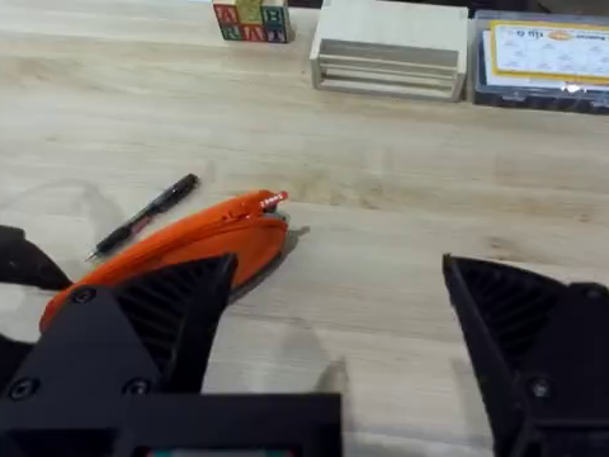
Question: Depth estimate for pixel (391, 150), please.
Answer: 54.2 centimeters

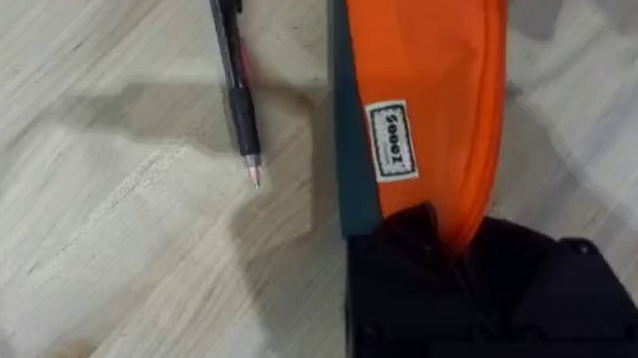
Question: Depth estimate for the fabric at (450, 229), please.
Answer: 16.9 centimeters

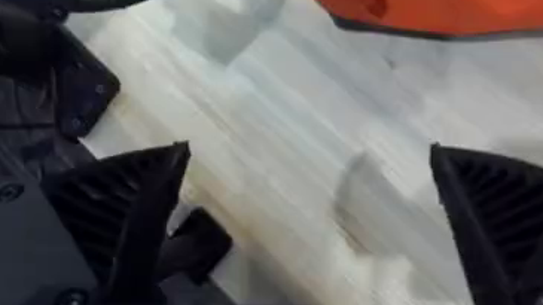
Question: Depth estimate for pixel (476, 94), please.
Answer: 39.0 centimeters

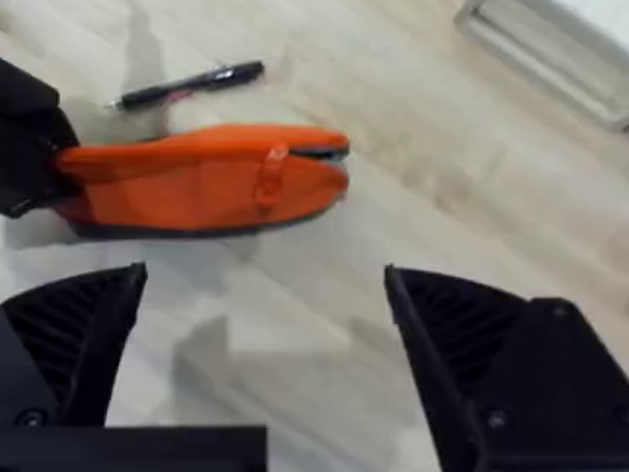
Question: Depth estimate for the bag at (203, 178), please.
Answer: 37.0 centimeters

